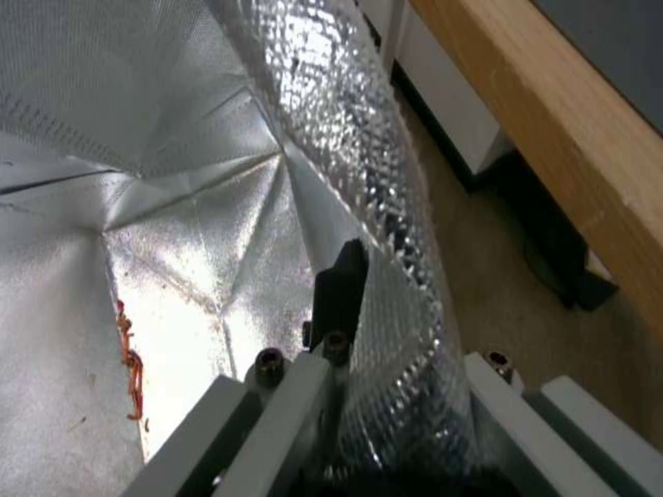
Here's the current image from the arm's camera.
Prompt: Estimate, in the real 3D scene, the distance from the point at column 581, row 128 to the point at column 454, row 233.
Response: 89.6 cm

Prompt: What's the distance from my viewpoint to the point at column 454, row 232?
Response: 98.8 cm

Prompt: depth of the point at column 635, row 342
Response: 92.0 cm

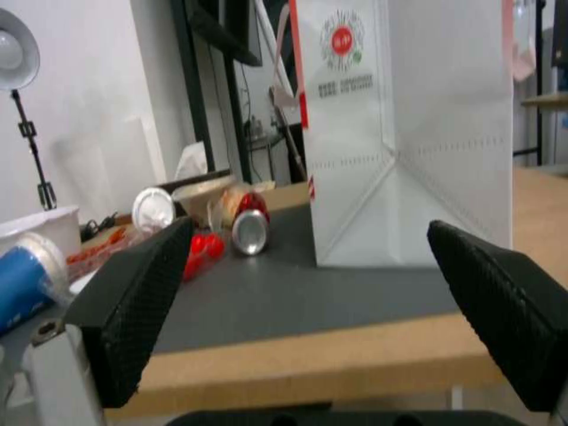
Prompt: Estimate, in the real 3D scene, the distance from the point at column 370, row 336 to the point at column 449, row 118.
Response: 15.9 cm

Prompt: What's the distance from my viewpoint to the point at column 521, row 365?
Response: 7.7 cm

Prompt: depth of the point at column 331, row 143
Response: 30.1 cm

